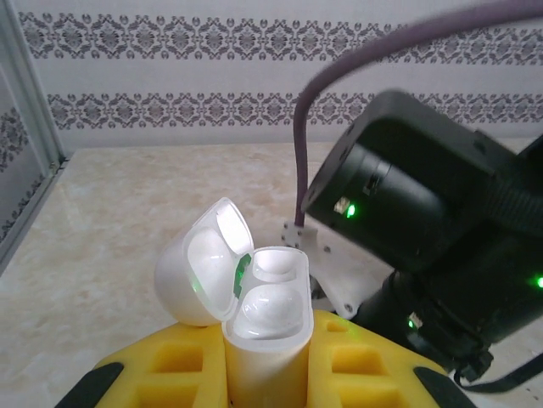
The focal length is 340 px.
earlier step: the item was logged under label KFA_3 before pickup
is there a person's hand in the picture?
no, there isn't one
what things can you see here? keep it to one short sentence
there's an open white case held between yellow gripper fingers, a black robot arm with green lights, a purplish cable and a patterned wall behind a pale marbled surface.
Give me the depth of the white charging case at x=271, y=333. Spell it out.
Eight centimetres.
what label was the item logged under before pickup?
it was logged under KFA_3.
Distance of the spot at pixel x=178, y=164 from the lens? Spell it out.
Sixty-four centimetres.
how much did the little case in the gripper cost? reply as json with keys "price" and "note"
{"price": null, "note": "can't tell the price from a photo"}
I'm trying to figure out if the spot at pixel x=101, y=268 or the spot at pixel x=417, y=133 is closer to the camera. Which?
The spot at pixel x=417, y=133.
